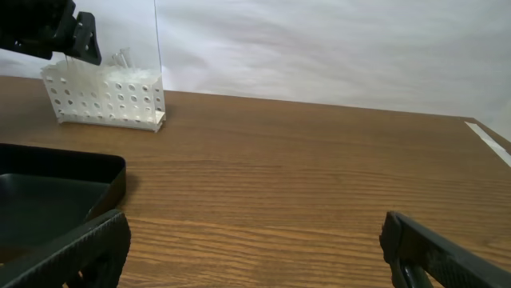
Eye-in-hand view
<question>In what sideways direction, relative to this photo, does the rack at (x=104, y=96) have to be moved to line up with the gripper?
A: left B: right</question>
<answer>B</answer>
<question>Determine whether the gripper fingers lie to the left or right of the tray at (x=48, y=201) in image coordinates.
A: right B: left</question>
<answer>A</answer>
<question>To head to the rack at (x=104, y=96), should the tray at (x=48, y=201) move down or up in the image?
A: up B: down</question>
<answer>A</answer>
